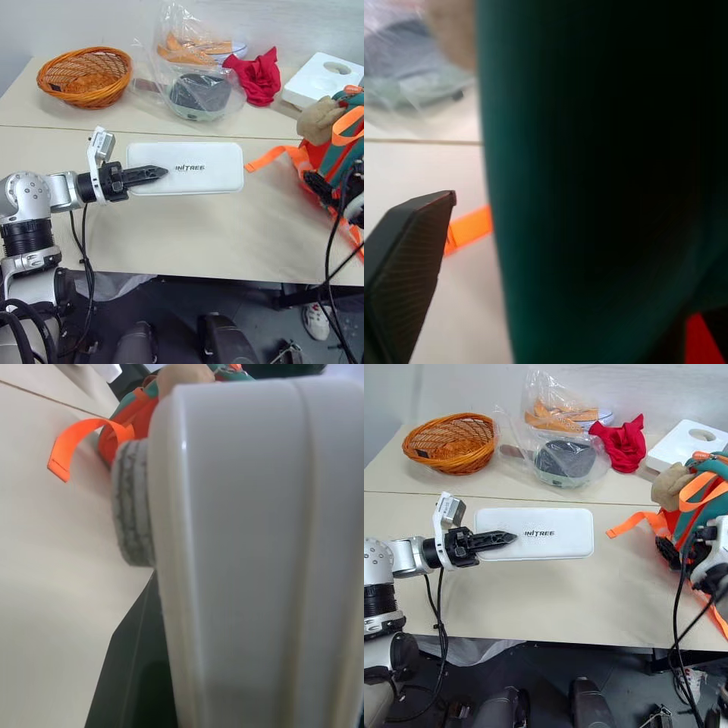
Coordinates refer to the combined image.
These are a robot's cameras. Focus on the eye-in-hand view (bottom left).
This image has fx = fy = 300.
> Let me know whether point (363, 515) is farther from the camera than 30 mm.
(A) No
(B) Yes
B
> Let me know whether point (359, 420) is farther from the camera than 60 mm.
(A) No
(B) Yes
A
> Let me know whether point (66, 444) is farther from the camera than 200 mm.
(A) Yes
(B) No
A
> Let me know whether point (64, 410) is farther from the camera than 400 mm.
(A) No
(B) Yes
A
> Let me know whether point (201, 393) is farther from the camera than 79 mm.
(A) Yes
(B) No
B
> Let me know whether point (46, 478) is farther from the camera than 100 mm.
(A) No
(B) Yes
B
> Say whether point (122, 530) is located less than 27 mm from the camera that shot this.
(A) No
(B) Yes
A
